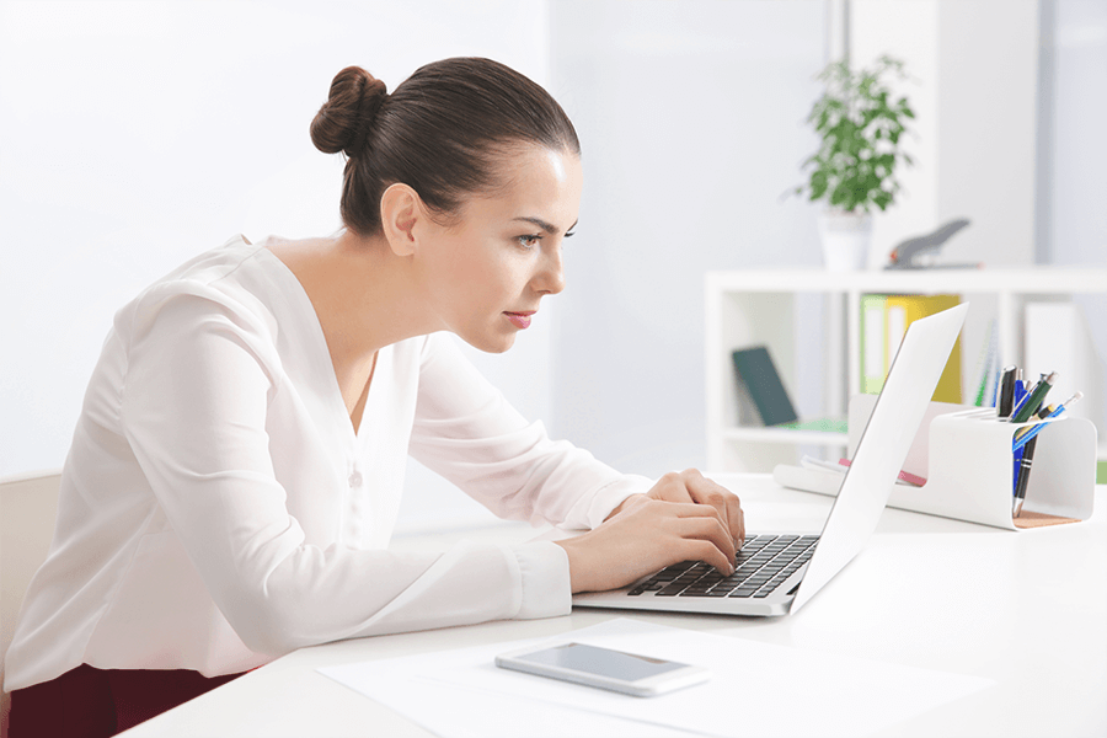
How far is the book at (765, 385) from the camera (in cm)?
325.2
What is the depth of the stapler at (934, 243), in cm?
299.9
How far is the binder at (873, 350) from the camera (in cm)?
307.2
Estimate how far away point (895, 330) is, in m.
2.982
